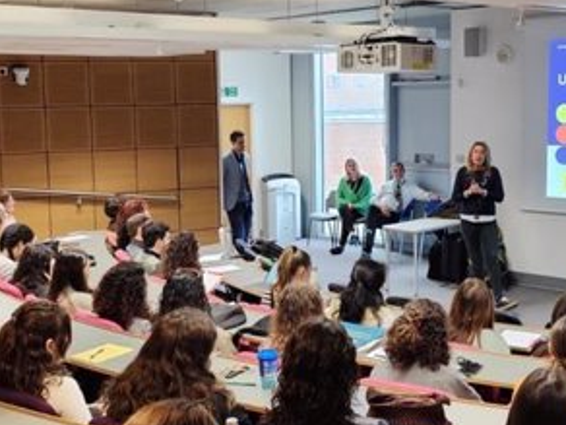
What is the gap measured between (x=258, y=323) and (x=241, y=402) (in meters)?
1.67

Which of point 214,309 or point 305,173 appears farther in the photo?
point 305,173

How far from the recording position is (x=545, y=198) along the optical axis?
986 centimetres

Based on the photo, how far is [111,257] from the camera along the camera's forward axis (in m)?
7.57

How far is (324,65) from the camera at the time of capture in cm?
1365

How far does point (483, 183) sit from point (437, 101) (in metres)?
3.95

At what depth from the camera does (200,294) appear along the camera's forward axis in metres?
4.66

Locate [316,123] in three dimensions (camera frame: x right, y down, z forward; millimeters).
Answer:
(537, -1418, 13796)

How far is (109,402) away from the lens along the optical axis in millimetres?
3044

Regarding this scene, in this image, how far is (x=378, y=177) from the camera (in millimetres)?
13656

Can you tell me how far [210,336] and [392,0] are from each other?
8397 millimetres

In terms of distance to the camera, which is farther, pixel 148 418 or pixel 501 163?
pixel 501 163

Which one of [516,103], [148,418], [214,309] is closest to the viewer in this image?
[148,418]

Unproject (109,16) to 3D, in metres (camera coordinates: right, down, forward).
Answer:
(-1.52, -1.71, 7.54)

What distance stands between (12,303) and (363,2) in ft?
23.5

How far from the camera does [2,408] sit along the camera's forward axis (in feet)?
10.4

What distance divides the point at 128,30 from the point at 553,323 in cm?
495

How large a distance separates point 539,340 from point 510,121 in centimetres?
561

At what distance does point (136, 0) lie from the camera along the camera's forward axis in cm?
1019

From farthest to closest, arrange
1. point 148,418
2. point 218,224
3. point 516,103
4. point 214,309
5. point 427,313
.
point 218,224 → point 516,103 → point 214,309 → point 427,313 → point 148,418

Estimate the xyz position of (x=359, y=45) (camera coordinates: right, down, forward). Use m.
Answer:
(0.71, -1.55, 8.06)

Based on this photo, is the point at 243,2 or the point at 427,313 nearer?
the point at 427,313

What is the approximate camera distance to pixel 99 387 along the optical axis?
172 inches
